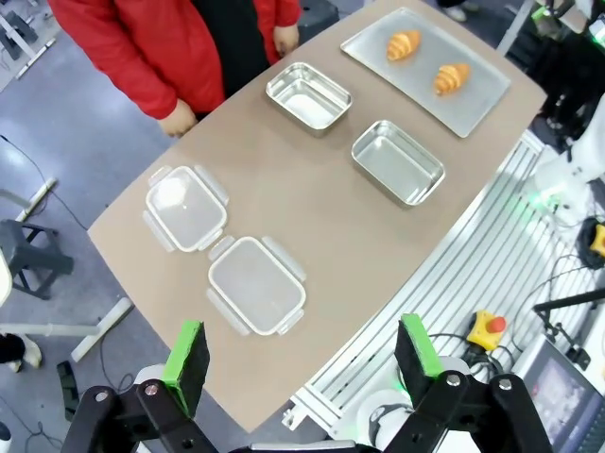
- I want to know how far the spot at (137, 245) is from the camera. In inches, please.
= 28.0
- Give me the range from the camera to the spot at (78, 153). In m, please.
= 1.795
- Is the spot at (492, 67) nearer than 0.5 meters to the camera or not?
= No.
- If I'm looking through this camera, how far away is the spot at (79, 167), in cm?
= 176.7
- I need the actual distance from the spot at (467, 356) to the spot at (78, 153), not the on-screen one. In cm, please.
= 223.8
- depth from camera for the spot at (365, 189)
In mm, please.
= 727
